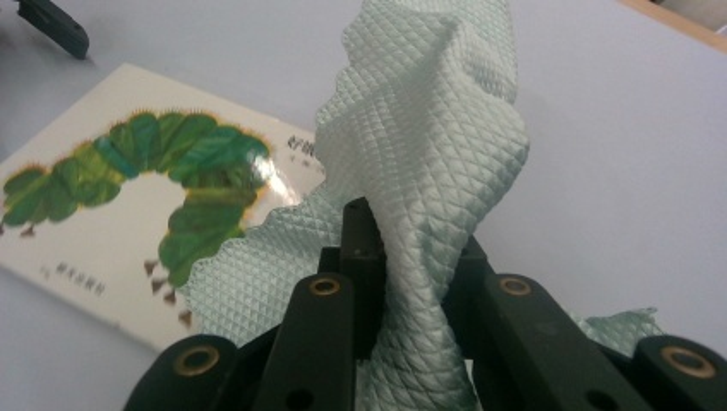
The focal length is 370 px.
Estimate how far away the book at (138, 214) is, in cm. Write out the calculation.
Physical size ≈ 12.8 cm
Edge pixels: (87, 310), (204, 93)
Size in the image = √((204 - 87)² + (310 - 93)²) = 247 px
Distance from the camera = focal length × physical size / size in the image = 370 × 12.8 / 247 = 19.2 cm
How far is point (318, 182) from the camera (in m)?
0.193
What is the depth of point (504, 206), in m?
0.205
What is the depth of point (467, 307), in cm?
7.9
